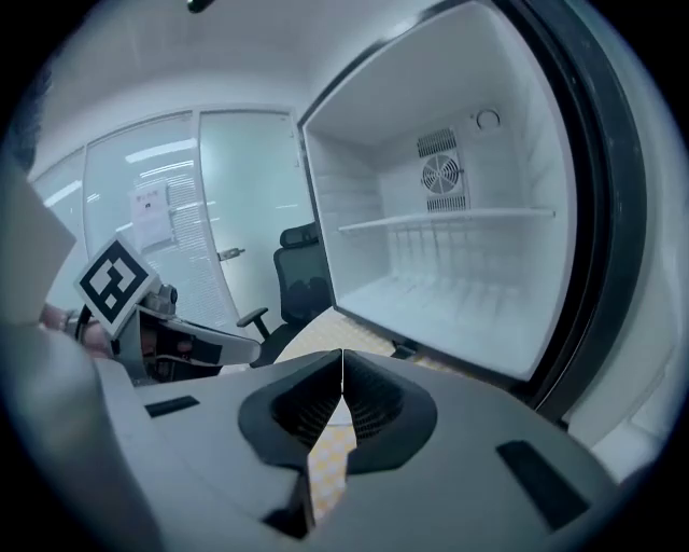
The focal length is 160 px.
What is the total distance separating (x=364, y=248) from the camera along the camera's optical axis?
412 mm

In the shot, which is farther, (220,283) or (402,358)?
(220,283)

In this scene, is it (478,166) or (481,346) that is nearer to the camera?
(481,346)

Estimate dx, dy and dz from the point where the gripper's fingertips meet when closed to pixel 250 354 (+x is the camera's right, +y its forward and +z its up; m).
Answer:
(-0.092, 0.042, -0.033)

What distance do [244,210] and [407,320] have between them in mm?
1418

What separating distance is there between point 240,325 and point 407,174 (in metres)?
0.957

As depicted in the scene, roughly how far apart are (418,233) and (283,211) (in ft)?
4.247

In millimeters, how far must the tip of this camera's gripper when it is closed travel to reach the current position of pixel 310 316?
1065

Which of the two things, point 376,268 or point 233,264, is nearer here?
point 376,268

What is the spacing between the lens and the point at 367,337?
343 millimetres

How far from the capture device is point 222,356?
0.402ft

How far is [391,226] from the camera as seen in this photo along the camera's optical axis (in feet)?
1.446

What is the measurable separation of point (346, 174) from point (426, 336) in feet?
1.233

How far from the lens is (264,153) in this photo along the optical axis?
46.65 inches

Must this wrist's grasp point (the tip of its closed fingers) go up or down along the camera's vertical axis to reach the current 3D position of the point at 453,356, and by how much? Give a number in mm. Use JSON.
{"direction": "down", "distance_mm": 61}

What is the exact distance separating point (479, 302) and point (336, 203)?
1.181 ft

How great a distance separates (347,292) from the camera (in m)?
0.398

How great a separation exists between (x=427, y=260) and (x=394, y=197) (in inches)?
7.31

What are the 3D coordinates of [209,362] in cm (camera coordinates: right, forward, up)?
(-12.2, 11.1, -8.1)

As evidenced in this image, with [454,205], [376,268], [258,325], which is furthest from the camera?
[258,325]

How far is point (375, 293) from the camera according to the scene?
399 millimetres

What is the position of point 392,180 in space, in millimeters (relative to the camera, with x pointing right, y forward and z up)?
(127, 388, 243)

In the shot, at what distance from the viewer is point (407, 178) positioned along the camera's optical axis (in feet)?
1.164

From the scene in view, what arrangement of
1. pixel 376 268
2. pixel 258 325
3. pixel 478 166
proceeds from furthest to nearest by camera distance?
1. pixel 258 325
2. pixel 376 268
3. pixel 478 166

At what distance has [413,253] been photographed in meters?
0.414

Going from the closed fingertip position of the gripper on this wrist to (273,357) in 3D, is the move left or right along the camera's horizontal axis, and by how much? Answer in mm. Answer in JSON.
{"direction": "left", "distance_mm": 360}

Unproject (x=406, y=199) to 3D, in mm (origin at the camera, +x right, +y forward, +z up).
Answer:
(158, 379, 184)
